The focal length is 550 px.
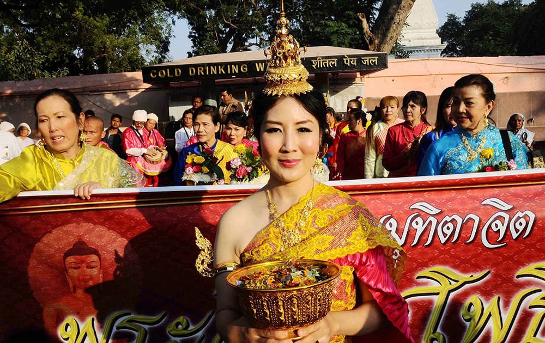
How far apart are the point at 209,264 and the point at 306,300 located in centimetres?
119

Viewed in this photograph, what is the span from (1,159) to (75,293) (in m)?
5.75

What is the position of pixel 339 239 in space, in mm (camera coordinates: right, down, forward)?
(254, 258, 2084)

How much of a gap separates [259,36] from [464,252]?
21245 mm

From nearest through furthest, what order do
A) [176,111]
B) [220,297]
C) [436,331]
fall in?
[220,297], [436,331], [176,111]

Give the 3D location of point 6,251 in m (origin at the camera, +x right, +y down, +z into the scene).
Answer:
(-1.66, 0.50, 3.42)

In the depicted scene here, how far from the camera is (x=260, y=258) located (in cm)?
207

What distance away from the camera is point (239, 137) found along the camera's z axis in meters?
6.07

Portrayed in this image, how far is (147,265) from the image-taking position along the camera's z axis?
11.2ft

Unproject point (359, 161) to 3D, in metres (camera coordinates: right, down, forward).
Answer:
(1.16, -0.13, 7.28)

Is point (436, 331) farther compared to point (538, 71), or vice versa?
point (538, 71)

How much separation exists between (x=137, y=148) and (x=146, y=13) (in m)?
6.80

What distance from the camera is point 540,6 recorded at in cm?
2714

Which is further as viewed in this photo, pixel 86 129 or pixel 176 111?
pixel 176 111

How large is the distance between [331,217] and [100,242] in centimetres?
184

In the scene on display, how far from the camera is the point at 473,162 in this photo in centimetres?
405

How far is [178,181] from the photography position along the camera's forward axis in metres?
5.78

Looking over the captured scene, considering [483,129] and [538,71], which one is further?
[538,71]

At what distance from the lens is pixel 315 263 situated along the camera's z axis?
75.5 inches

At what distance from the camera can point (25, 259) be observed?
135 inches

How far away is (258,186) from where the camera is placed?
11.1 feet

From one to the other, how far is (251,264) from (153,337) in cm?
175

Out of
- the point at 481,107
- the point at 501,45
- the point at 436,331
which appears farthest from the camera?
the point at 501,45
